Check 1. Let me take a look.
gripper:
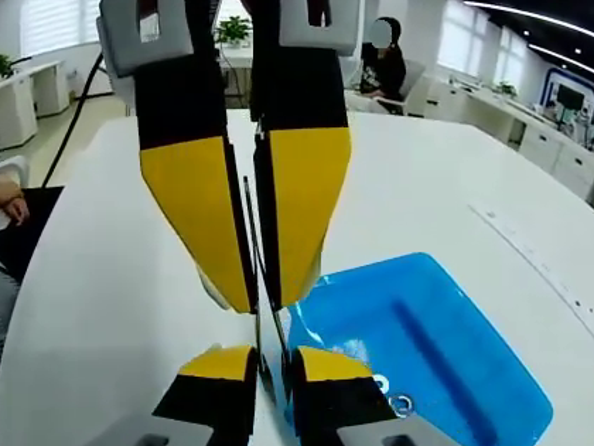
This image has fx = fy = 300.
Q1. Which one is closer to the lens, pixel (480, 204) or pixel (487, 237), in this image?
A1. pixel (487, 237)

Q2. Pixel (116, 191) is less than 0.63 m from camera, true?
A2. yes

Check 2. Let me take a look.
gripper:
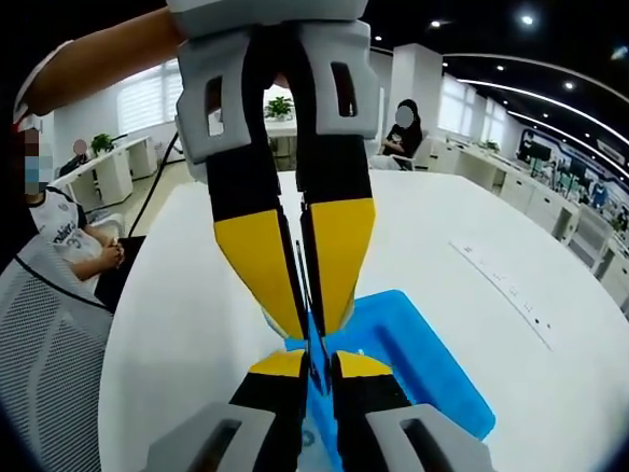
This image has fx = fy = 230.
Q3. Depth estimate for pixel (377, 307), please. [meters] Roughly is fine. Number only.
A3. 0.21

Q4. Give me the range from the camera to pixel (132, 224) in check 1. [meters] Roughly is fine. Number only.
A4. 0.28

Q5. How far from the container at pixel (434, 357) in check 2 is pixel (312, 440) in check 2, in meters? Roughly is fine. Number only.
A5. 0.12

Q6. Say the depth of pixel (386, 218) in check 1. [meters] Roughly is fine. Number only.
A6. 0.35

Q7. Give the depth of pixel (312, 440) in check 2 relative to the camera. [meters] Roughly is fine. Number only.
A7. 0.13

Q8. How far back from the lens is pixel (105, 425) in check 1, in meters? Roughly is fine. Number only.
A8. 0.12

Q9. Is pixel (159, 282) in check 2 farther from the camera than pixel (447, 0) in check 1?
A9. no

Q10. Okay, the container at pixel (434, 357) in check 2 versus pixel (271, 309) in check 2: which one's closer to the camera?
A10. pixel (271, 309) in check 2

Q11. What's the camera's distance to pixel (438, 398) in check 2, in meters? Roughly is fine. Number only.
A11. 0.14

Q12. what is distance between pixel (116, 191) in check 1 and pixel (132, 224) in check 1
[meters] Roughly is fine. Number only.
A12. 0.08

